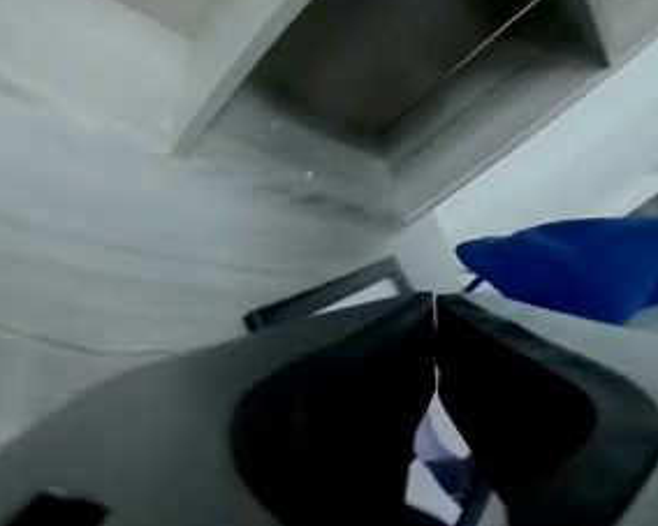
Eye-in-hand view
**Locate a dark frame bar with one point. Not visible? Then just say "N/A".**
[316, 295]

